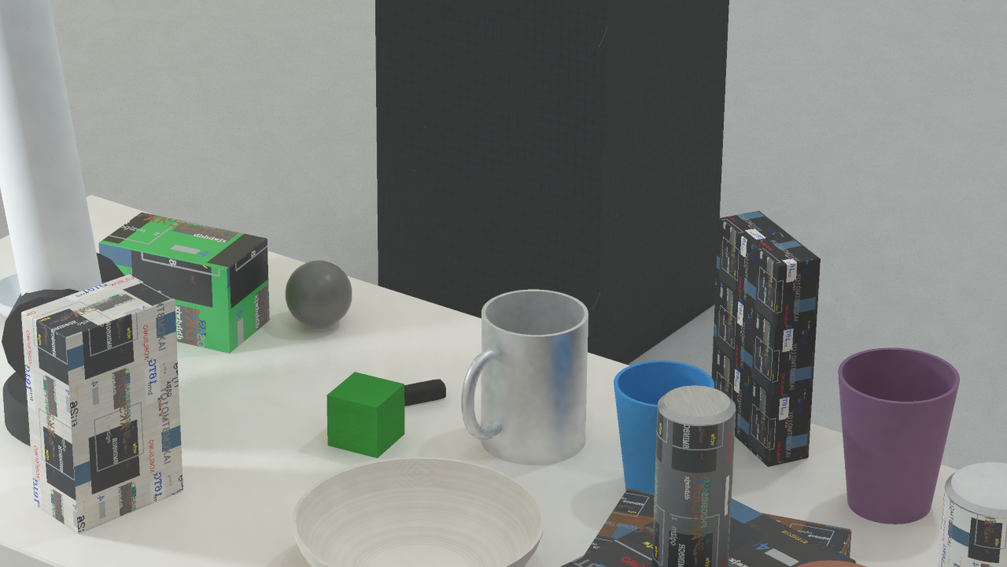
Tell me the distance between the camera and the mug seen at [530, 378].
2.25 m.
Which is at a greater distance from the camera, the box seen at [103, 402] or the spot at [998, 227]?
The spot at [998, 227].
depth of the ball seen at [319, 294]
2.46 m.
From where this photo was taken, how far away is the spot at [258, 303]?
2.48 m.
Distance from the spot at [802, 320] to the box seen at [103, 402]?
0.53 m.
